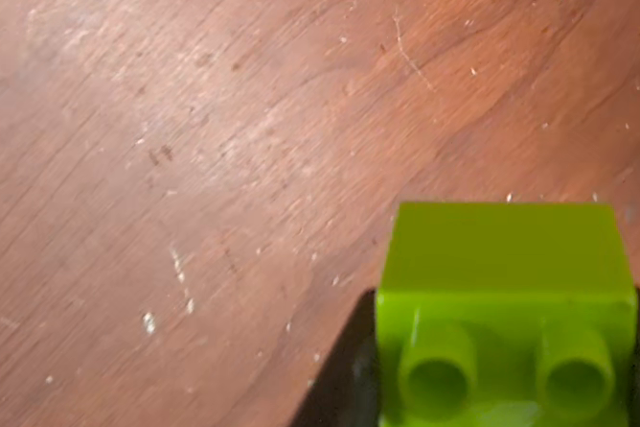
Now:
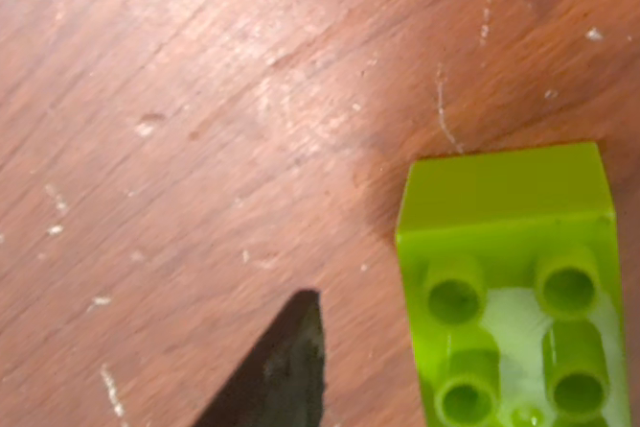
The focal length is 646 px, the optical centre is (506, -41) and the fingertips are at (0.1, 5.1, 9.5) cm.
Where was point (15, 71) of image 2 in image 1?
[116, 30]
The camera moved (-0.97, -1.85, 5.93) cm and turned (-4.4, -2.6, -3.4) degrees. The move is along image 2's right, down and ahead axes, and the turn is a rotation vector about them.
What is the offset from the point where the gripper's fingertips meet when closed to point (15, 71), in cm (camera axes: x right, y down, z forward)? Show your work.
In image 1: (116, 30)
Lens distortion: small
Corrected for the turn = (116, 30) rotated by (4.4, 2.6, 3.4) degrees = (154, -43)
Shift in x = 154 - 15 = 139 px
Pixels from centre = 154 - 506 = -352 px
Depth = (focal length · move right - pixels from centre · move ahead) / shift = (646 · (-0.97) - (-352) · 5.93) / 139 = (-626.62 - (-2087.36)) / 139 = 1460.74 / 139 = 10.5 cm
Right of the camera = (x - centre x) · depth / focal length = (15 - 506) · 10.5 / 646 = -8.0 cm
Down from the camera = (y - centre y) · depth / focal length = (71 - (-41)) · 10.5 / 646 = 1.8 cm
Offset = (right, down, depth) - fingertips = (-8.0, 1.8, 10.5) - (0.1, 5.1, 9.5) = (-8.1, -3.3, 1.0) cm
Between the fingers? no
